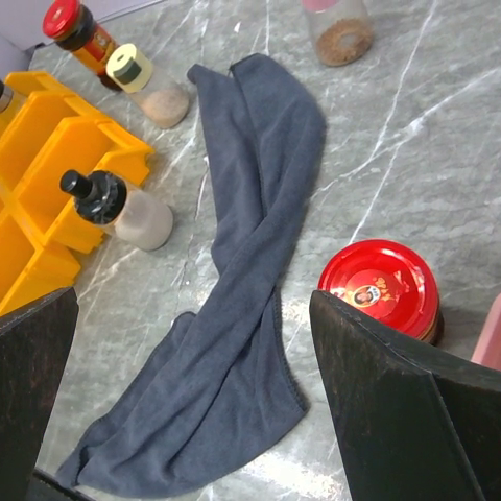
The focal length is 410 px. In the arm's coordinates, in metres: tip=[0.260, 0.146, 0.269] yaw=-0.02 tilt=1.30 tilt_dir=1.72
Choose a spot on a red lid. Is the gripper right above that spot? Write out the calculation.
Red lid: pixel (381, 277)
Going straight down, the gripper lands at: (360, 362)
Gap right in the image ≈ 0.047 m
Gap up in the image ≈ 0.034 m
Image right, in the arm's axes = (cos(yaw), sin(yaw)) = (cos(-0.02), sin(-0.02)) = (1.000, -0.020)
Image up, in the arm's axes = (-sin(yaw), cos(yaw)) = (0.020, 1.000)
Move = gap right · image right + gap up · image up = 0.047 · (1.000, -0.020) + 0.034 · (0.020, 1.000) = (0.048, 0.033) m
Goal = tip + move = (0.260, 0.146) + (0.048, 0.033) = (0.308, 0.179) m
Distance to move = √(0.048² + 0.033²) = 0.058 m
Lined up (within 0.02 m)? 0.058 ≥ 0.02, so no
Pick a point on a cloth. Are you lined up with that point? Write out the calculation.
Cloth: pixel (214, 397)
Going straight down, the gripper lands at: (360, 362)
Gap right in the image ≈ -0.138 m
Gap up in the image ≈ -0.027 m
Image right, in the arm's axes = (cos(yaw), sin(yaw)) = (cos(-0.02), sin(-0.02)) = (1.000, -0.020)
Image up, in the arm's axes = (-sin(yaw), cos(yaw)) = (0.020, 1.000)
Move = gap right · image right + gap up · image up = -0.138 · (1.000, -0.020) + (-0.027) · (0.020, 1.000) = (-0.139, -0.024) m
Goal = tip + move = (0.260, 0.146) + (-0.139, -0.024) = (0.121, 0.122) m
Distance to move = √((-0.139)² + (-0.024)²) = 0.141 m
Lined up (within 0.02 m)? 0.141 ≥ 0.02, so no
